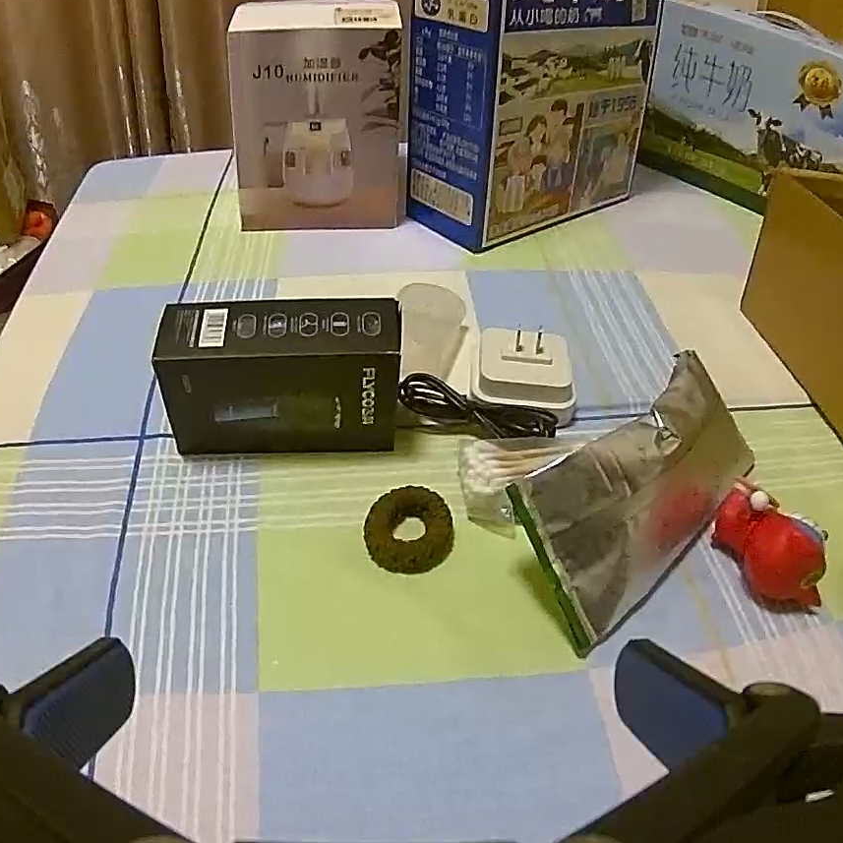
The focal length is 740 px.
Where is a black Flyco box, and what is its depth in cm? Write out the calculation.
Pixel: (284, 375)
Endpoints: (157, 377), (399, 374)
Apparent span = sqrt((399 - 157)^2 + (377 - 374)^2) = 242 px
Real span: about 12.5 cm
Distance from the camera = focal length * real span / apparent span = 740 * 12.5 / 242 = 38.2 cm
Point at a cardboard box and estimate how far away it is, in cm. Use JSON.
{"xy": [317, 68], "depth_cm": 50.3}
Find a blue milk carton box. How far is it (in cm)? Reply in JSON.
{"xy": [535, 11], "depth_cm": 45.5}
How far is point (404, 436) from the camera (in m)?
0.432
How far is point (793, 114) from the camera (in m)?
0.587
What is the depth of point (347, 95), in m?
0.521
